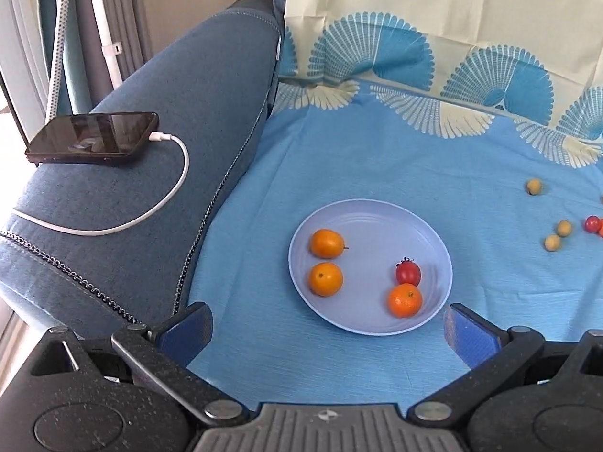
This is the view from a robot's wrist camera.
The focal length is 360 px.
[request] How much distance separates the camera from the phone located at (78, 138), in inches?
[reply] 11.5 inches
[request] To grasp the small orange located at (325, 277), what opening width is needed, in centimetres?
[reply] 3.8 centimetres
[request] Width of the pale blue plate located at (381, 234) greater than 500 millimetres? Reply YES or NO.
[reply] NO
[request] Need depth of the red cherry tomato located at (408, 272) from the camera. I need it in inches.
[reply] 15.6 inches
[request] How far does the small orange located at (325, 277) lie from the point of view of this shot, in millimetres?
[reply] 374 millimetres
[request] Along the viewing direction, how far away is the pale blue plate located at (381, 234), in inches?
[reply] 17.8 inches
